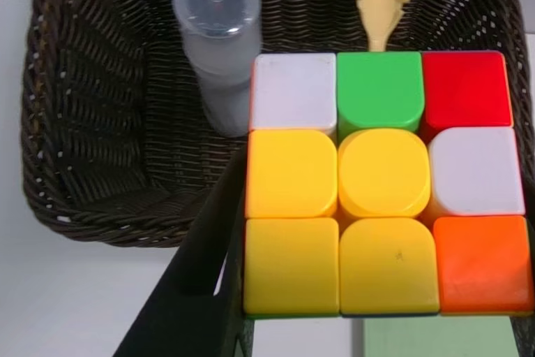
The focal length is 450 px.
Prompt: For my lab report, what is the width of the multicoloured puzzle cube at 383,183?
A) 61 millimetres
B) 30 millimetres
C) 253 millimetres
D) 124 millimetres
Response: A

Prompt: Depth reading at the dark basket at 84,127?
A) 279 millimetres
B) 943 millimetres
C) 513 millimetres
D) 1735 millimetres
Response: A

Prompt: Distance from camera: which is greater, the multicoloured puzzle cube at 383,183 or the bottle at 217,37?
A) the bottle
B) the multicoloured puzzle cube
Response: A

